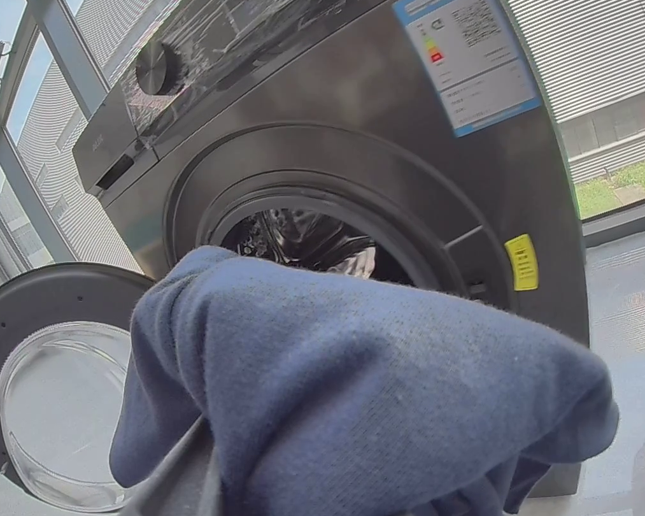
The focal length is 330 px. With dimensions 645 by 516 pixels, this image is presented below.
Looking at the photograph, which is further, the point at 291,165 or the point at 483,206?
the point at 291,165

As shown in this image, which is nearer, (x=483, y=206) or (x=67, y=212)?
(x=483, y=206)

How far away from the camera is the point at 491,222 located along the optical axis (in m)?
0.263

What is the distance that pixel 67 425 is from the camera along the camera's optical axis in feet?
1.202

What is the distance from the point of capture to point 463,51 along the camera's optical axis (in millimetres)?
202

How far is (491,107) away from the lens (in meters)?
0.216

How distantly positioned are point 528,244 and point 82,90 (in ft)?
5.524

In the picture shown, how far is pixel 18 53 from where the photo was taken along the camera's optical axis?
123.2 cm

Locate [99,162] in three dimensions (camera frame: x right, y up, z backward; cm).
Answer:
(-31.6, 13.6, -39.1)

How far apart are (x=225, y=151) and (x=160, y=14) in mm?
1158

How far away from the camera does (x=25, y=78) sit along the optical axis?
53.93 inches

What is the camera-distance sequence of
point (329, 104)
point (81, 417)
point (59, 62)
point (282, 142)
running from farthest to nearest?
point (59, 62) → point (81, 417) → point (282, 142) → point (329, 104)

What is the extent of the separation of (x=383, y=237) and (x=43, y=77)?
2.173 meters

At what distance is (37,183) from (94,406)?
252.8cm

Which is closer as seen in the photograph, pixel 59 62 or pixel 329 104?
pixel 329 104

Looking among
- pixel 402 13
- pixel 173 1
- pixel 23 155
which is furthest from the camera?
pixel 23 155

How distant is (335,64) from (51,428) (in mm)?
591

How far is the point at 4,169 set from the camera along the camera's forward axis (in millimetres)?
1779

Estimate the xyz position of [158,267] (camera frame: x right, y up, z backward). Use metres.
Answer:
(-0.259, -0.018, -0.487)

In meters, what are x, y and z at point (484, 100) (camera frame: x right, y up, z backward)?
(0.120, 0.109, -0.215)

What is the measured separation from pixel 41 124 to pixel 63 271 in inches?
80.44

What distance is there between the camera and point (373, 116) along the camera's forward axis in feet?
0.823

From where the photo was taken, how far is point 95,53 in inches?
45.43
